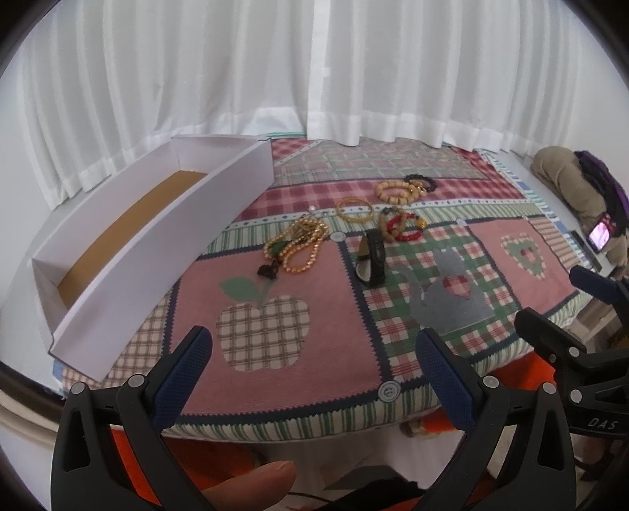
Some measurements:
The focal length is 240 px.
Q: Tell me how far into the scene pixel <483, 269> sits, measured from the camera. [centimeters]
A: Depth: 32.0 cm.
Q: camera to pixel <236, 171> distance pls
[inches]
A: About 14.4 in.
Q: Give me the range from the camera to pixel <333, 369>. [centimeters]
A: I'd estimate 23.1 cm.
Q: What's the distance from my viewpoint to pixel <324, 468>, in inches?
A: Estimated at 22.1 in.
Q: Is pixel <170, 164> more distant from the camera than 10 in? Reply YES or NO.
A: YES
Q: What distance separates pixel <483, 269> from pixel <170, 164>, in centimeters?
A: My estimate is 72.7 cm.
